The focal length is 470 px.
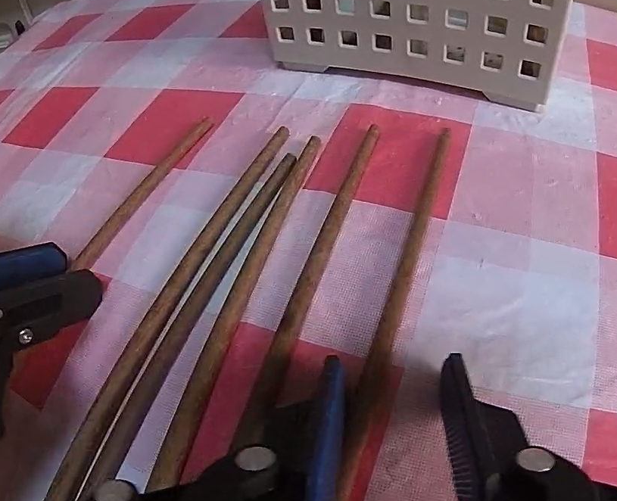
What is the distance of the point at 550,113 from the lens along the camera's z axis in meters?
0.189

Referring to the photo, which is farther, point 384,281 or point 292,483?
point 384,281

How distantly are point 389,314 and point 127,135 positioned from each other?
0.167 metres

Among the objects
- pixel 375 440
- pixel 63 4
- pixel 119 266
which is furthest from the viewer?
pixel 63 4

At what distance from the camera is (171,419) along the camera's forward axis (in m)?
0.132

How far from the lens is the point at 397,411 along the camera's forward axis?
0.405ft

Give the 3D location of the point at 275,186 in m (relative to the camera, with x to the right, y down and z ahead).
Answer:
(-0.013, -0.025, 0.181)

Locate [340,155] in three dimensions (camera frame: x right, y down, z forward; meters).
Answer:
(0.012, -0.039, 0.189)

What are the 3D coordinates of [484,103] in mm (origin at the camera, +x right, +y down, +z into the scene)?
(80, -69, 199)

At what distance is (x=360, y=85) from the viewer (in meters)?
0.218

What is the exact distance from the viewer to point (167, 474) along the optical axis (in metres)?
0.120

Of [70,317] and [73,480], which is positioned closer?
[73,480]

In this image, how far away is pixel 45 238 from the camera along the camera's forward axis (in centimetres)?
19.2

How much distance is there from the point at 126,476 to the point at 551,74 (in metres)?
0.220

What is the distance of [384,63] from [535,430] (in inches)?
6.77

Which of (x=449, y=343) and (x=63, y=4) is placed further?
(x=63, y=4)

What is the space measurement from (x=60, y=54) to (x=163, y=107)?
0.593ft

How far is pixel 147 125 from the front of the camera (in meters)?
0.229

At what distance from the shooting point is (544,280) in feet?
0.457

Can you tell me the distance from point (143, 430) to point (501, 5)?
0.201m

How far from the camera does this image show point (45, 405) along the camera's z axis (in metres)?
0.142

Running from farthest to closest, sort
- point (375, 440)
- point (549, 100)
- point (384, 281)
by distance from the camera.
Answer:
point (549, 100) → point (384, 281) → point (375, 440)
